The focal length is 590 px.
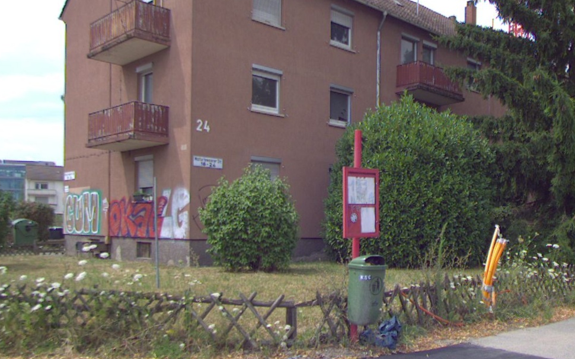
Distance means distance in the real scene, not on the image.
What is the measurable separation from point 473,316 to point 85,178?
17.9m

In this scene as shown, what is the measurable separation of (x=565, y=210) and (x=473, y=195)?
3.91 m

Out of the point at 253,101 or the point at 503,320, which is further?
the point at 253,101

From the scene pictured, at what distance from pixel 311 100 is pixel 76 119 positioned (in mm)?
9324

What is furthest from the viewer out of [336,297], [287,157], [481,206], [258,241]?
[287,157]

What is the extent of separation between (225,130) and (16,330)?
1179cm

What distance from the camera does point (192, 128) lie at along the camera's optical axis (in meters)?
17.2

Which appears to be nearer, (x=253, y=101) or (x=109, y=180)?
(x=253, y=101)

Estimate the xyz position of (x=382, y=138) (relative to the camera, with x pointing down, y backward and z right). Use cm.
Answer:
(-113, -1696, 276)

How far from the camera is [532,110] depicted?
17.8 m

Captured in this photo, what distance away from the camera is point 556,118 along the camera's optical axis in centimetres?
1628

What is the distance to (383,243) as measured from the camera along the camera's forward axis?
52.2 ft

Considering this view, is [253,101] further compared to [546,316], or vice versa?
[253,101]

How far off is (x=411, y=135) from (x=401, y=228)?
8.62 ft

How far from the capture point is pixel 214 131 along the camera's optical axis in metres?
17.7

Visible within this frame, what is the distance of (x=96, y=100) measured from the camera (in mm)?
22080

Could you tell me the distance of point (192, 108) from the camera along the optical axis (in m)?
17.3

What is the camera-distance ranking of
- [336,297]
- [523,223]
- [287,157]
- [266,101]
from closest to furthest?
[336,297], [523,223], [287,157], [266,101]

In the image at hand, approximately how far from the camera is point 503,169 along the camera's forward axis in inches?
740

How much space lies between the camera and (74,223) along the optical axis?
23218 mm

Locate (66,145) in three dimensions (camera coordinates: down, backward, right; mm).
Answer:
(-1235, -24017, -8520)

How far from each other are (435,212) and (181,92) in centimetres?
805

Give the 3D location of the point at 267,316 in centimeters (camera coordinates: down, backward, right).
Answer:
(171, -762, -25)
